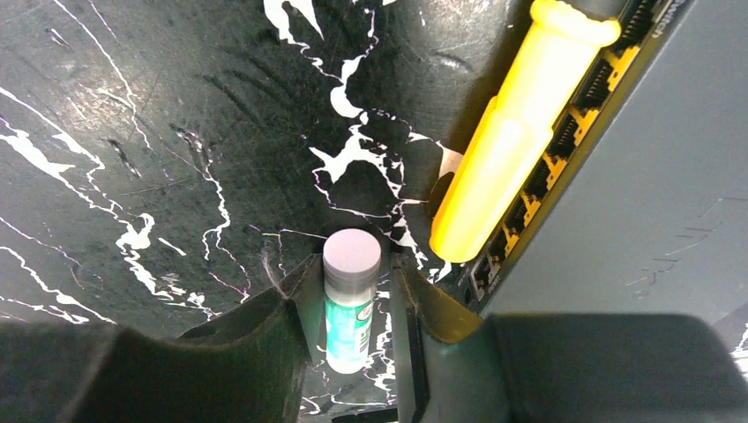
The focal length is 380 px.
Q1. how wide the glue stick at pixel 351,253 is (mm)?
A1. 18 millimetres

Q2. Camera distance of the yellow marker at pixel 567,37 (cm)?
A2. 8.0 centimetres

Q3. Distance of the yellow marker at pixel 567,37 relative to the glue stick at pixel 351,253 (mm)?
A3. 88 millimetres

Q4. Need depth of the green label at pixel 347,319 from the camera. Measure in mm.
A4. 149 millimetres

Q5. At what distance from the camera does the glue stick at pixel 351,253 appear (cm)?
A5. 13.3 centimetres

